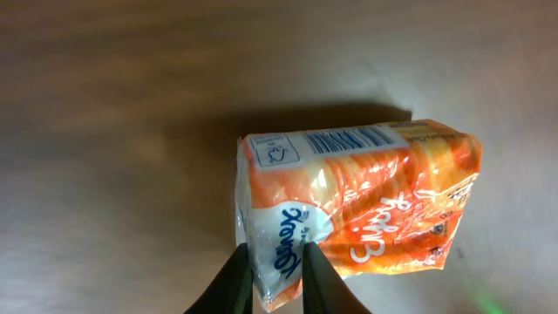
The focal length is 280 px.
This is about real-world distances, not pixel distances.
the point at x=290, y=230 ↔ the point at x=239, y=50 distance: 5.1 centimetres.
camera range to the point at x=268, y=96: 8.6 centimetres.
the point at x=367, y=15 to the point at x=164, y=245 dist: 9.8 centimetres.
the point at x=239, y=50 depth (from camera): 7.9 centimetres.
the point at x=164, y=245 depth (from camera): 9.4 centimetres.
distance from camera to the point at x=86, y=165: 7.7 centimetres.
